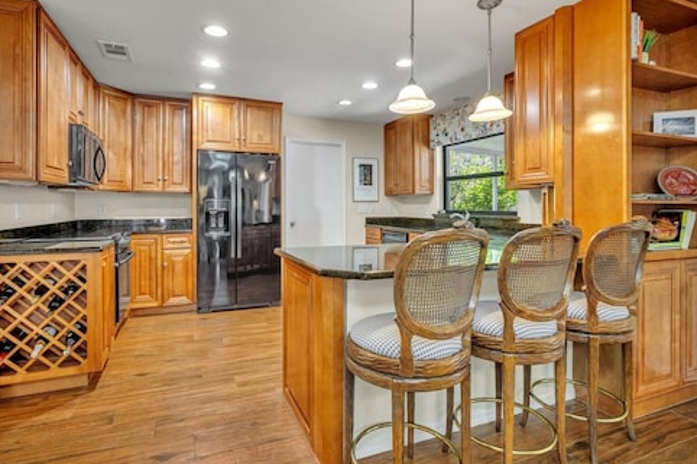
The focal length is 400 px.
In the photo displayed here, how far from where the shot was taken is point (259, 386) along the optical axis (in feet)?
8.60

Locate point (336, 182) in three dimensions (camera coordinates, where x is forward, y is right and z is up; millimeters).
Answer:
(5477, -172, 689)

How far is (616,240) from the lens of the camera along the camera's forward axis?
1778 mm

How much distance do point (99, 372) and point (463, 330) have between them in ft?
8.20

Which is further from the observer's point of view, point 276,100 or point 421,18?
point 276,100

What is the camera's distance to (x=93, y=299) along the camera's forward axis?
249 centimetres

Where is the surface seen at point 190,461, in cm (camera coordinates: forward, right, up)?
(188, -71, -102)

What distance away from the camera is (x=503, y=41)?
280 cm

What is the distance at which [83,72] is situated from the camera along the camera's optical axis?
3224 millimetres

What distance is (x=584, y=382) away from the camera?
2337 mm

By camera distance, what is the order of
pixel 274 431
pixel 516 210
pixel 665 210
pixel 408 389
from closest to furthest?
pixel 408 389, pixel 274 431, pixel 665 210, pixel 516 210

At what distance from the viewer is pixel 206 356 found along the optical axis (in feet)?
10.2

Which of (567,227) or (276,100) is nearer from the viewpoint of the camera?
(567,227)

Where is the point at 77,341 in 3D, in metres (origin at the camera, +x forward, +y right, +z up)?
(2.49, -1.66, -0.66)

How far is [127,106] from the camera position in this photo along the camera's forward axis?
163 inches

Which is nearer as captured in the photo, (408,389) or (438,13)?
(408,389)

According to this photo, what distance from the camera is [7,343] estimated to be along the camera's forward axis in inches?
95.0

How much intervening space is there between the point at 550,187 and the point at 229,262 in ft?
10.3

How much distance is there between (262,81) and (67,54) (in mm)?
1555

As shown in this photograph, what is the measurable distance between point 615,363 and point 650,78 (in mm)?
1666

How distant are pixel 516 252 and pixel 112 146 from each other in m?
4.07

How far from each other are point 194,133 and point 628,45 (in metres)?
3.74

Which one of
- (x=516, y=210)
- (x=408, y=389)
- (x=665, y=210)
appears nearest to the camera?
(x=408, y=389)
